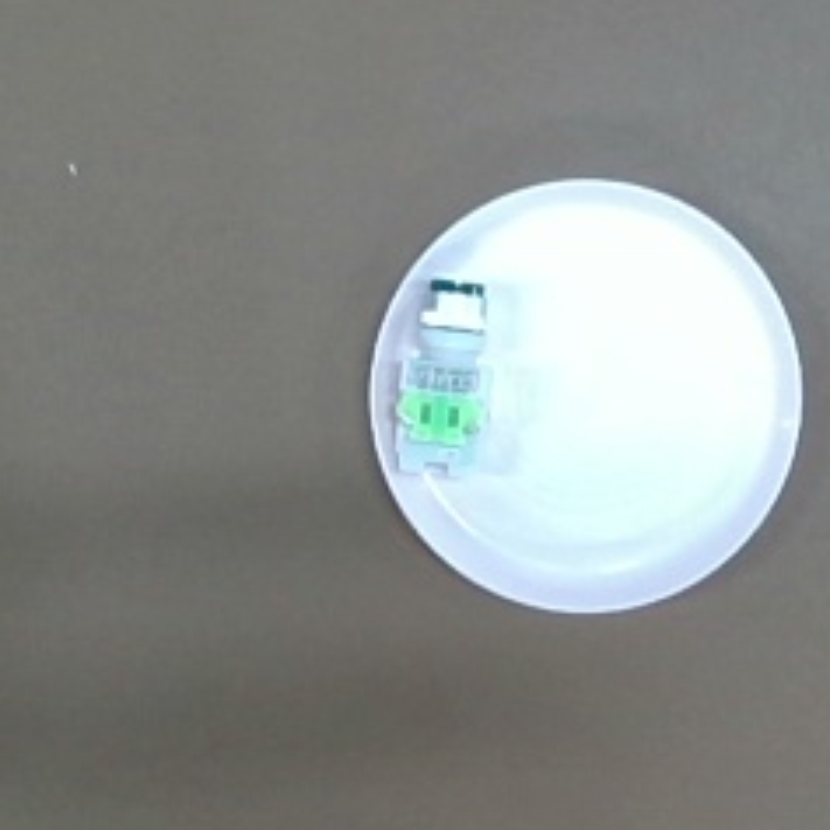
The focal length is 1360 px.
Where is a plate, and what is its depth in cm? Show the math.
Position in the image: (663, 478)
Opposite edges: (584, 180), (584, 614)
Size in the image = 614 - 180 = 434 px
True size ≈ 18.7 cm
Distance = focal length · true size / size in the image = 1360 · 18.7 / 434 = 58.6 cm
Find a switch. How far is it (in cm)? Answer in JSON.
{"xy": [450, 386], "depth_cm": 56.9}
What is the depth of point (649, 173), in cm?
58.3
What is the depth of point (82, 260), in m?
0.595
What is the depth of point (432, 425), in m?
0.573
